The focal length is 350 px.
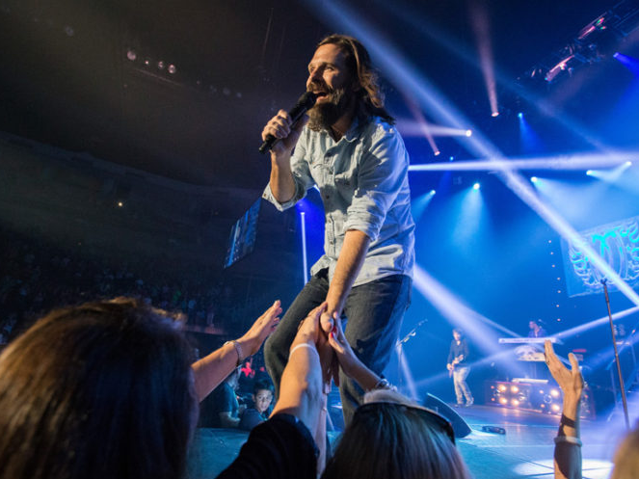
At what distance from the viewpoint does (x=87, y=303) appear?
0.78 meters

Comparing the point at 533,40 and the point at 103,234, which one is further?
the point at 103,234

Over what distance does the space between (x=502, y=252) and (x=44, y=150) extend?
18.2 meters

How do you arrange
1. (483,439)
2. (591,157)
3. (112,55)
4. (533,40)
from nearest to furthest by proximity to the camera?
(483,439)
(533,40)
(112,55)
(591,157)

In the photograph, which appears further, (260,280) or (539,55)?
(260,280)

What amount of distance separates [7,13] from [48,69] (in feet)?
5.63

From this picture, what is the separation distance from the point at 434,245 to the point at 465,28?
322 inches

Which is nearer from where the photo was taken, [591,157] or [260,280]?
[591,157]

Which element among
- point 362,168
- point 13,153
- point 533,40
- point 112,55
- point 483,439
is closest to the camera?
point 362,168

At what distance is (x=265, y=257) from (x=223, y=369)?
1548cm

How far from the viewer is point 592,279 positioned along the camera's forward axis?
34.3 ft

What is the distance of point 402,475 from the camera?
76 centimetres

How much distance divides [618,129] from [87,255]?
18.4m

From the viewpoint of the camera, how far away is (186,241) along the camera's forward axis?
16.8 meters

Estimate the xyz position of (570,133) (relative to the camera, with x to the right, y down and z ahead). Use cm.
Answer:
(663, -280, 933)

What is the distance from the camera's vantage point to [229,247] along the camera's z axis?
14825mm

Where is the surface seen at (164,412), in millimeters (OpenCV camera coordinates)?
(-292, 327, 662)

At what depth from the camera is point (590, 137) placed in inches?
370

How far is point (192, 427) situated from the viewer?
0.73 meters

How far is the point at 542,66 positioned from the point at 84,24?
380 inches

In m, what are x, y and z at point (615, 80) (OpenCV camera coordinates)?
(6.34, -3.40, 7.56)

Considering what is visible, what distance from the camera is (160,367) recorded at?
68cm

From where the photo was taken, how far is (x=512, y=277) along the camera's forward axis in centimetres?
1310
